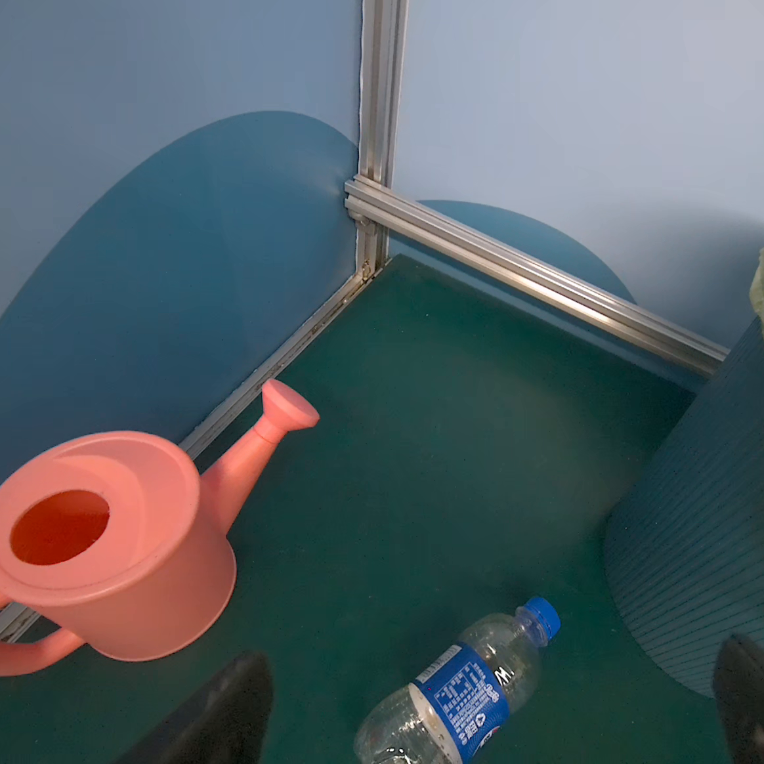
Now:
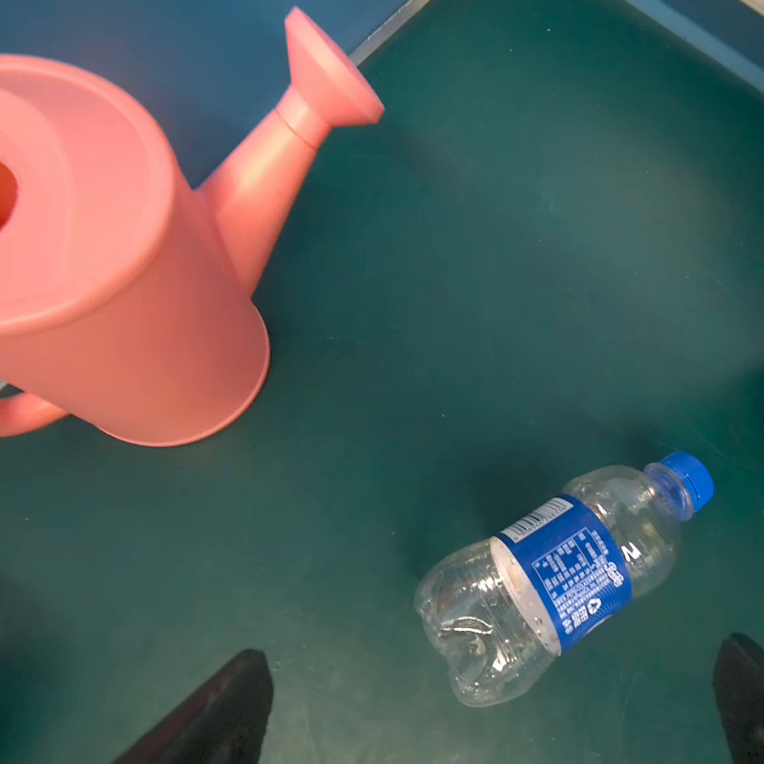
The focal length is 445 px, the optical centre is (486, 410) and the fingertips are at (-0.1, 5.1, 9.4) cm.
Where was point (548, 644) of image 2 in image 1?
[449, 754]
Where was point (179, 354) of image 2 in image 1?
[186, 588]
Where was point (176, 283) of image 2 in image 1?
[192, 545]
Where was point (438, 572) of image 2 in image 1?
[371, 720]
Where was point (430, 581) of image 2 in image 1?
[365, 730]
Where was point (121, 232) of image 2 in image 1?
[169, 525]
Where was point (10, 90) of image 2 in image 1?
[106, 453]
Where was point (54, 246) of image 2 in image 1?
[133, 542]
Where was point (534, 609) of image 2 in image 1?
[437, 729]
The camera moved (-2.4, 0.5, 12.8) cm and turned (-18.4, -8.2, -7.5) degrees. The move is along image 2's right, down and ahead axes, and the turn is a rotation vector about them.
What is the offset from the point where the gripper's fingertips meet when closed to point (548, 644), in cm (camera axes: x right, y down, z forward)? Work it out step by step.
Same point in image 1: (449, 754)
Lens distortion: small, but non-square pixels can throw off triangulation
Depth ≈ 18.2 cm
Right of the camera ≈ 2.5 cm
Down from the camera ≈ 8.9 cm
Offset = (right, down, depth) − fingertips = (2.5, 8.9, 18.2) − (-0.1, 5.1, 9.4) = (2.6, 3.8, 8.8) cm
Between the fingers? no
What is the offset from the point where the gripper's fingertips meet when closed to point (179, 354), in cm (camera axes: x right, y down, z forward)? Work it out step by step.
Same point in image 1: (186, 588)
Lens distortion: small
With the camera's turn undone = (186, 588) rotated by (18.4, 8.2, 7.5) degrees = (276, 398)
Shift in x = 276 − 179 = 97 px
Pixels from centre = 276 − 486 = -210 px
Depth = (focal length × move right − pixels from centre × move ahead) ÷ shift = (445 × (-2.4) − (-210) × 12.8) ÷ 97 = (-1068 − (-2688)) ÷ 97 = 1620 ÷ 97 = 16.7 cm
Right of the camera = (x − centre x) × depth ÷ focal length = (179 − 486) × 16.7 ÷ 445 = -11.5 cm
Down from the camera = (y − centre y) × depth ÷ focal length = (354 − 410) × 16.7 ÷ 445 = -2.1 cm
Offset = (right, down, depth) − fingertips = (-11.5, -2.1, 16.7) − (-0.1, 5.1, 9.4) = (-11.4, -7.2, 7.3) cm
Between the fingers? no
